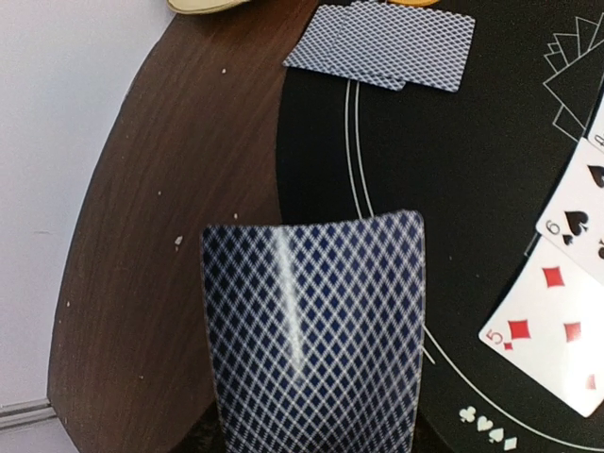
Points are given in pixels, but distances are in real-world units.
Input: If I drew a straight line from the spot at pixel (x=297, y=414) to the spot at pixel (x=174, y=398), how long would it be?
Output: Going straight from the spot at pixel (x=297, y=414) to the spot at pixel (x=174, y=398) covers 19.8 centimeters.
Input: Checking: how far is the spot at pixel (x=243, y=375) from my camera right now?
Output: Along the camera's viewing axis, the spot at pixel (x=243, y=375) is 6.8 centimeters out.
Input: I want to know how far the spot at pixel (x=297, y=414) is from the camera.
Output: The z-distance from the camera to the spot at pixel (x=297, y=414) is 6.7 centimeters.
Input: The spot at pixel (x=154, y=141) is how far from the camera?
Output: From the viewpoint of this photo, the spot at pixel (x=154, y=141) is 24.9 centimeters away.
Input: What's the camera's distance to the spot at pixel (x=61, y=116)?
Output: Measured from the camera, the spot at pixel (x=61, y=116) is 23.9 centimeters away.
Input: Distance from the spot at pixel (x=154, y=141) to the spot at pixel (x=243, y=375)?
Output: The 3D distance between the spot at pixel (x=243, y=375) and the spot at pixel (x=154, y=141) comes to 24.7 centimeters.
